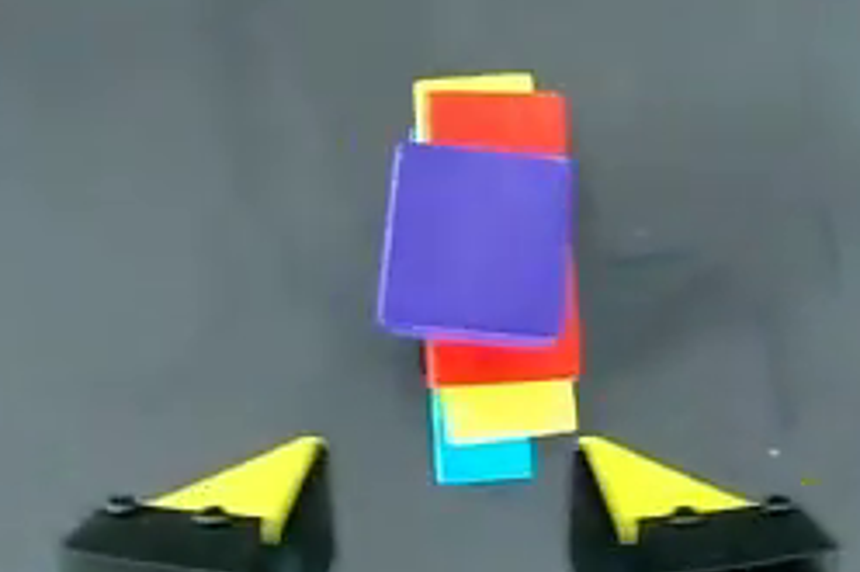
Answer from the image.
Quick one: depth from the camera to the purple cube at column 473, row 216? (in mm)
139 mm
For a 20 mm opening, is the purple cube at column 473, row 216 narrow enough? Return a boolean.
false
